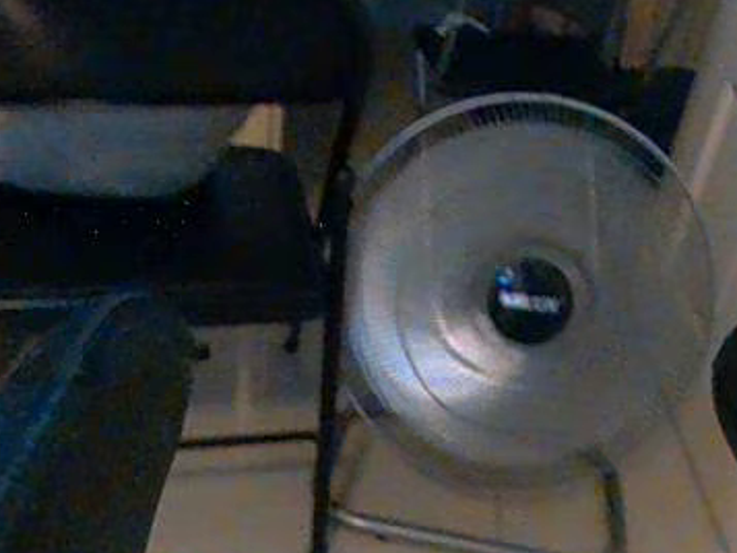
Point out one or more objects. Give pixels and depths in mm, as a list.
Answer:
- floor fan [523,291]: 848 mm

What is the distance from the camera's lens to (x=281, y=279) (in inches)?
31.94

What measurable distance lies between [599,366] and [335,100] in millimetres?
387

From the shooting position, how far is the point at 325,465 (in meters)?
0.88

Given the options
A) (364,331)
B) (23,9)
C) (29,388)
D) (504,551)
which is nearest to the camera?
(29,388)

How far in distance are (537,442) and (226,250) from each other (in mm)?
370

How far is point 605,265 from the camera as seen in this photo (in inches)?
33.89

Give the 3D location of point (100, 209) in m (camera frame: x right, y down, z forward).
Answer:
(-0.273, -0.068, 0.857)

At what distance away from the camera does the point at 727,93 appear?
1145 millimetres

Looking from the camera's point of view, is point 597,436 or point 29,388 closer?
point 29,388

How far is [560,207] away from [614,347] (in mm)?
156

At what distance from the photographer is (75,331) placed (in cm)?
8.5

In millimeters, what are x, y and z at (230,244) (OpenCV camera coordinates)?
(-139, -32, 841)

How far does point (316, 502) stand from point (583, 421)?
300mm

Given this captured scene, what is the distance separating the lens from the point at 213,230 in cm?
85.4

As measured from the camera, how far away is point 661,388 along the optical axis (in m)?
0.86

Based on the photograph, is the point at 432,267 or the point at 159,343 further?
the point at 432,267

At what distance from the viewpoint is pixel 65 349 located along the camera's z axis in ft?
0.27
